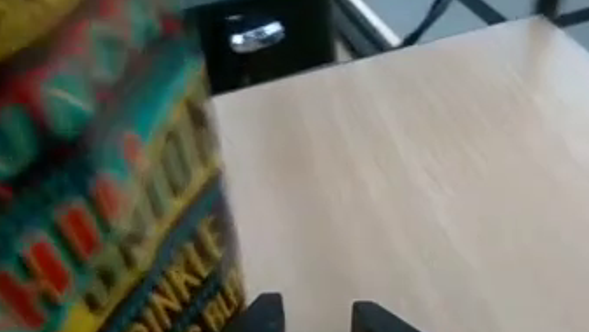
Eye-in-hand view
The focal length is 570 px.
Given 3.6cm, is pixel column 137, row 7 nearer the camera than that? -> Nope
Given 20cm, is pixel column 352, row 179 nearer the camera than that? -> Yep
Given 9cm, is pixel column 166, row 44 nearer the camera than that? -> Yep
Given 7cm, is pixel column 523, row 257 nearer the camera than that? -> Nope
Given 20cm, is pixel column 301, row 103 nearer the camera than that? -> Yep
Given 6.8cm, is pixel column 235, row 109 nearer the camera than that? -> Nope
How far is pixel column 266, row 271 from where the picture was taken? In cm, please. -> 12.3cm
